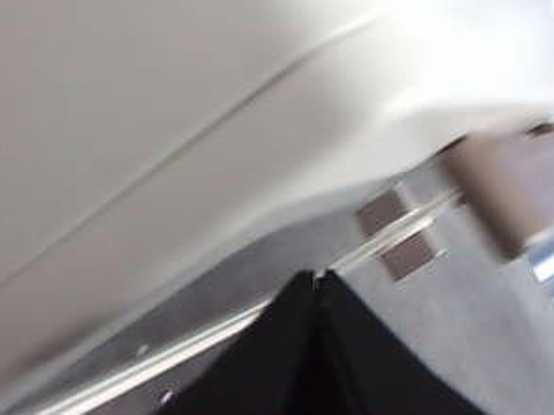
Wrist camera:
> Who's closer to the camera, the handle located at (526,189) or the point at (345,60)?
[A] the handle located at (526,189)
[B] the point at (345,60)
B
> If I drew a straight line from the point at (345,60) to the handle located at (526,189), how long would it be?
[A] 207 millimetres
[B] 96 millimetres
B
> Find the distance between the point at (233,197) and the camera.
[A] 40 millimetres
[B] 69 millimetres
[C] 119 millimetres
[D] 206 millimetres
C
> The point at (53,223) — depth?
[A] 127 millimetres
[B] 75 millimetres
A
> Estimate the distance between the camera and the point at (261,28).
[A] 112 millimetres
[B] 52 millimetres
A
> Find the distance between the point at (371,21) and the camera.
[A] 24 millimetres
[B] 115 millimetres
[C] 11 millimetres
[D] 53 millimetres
B
